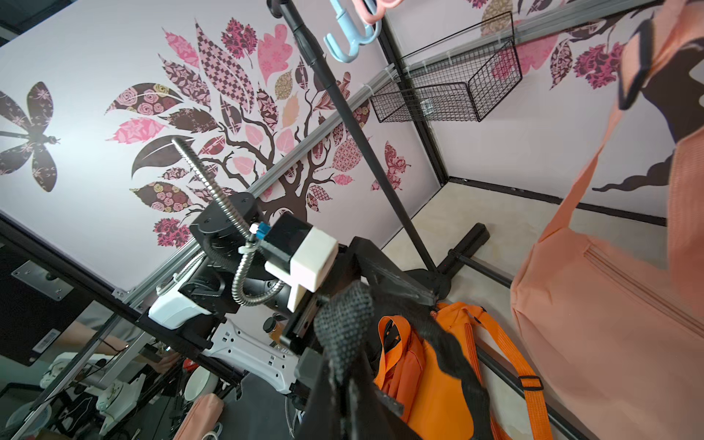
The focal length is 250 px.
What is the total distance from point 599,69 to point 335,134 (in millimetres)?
600

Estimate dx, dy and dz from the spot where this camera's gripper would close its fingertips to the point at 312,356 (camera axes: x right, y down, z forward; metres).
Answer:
(-0.024, 0.053, 0.093)

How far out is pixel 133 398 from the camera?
1013 mm

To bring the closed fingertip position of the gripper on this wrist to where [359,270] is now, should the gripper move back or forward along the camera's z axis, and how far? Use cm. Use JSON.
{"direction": "forward", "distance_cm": 16.5}

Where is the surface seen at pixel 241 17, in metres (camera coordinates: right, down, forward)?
(-0.254, -0.452, 0.616)

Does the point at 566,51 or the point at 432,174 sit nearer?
the point at 566,51

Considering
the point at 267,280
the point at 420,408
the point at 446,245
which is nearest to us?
the point at 267,280

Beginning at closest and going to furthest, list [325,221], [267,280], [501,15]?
[267,280] → [501,15] → [325,221]

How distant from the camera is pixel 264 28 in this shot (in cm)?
64.2

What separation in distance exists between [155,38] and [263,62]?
0.24 meters

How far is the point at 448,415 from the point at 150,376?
4.114ft

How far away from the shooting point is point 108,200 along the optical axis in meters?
0.59

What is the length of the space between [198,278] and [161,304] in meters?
0.19

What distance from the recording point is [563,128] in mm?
567

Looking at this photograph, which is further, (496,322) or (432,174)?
(432,174)

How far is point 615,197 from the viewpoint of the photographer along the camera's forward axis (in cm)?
56.6

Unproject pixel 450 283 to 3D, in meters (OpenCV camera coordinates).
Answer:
(0.259, 0.163, 0.595)

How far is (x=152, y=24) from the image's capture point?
1.804ft

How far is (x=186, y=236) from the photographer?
67.5 cm

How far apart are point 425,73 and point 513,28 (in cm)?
25.8

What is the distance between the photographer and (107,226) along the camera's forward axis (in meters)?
0.60

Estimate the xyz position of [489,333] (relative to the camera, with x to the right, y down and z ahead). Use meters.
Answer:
(0.313, 0.242, 0.525)

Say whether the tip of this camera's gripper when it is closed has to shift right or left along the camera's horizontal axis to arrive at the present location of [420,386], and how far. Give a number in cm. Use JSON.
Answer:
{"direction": "right", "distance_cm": 15.4}

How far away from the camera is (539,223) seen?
0.63 m

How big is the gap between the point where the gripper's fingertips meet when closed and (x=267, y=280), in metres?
0.19

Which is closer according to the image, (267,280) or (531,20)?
(267,280)

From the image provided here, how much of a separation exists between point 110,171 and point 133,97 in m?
0.17
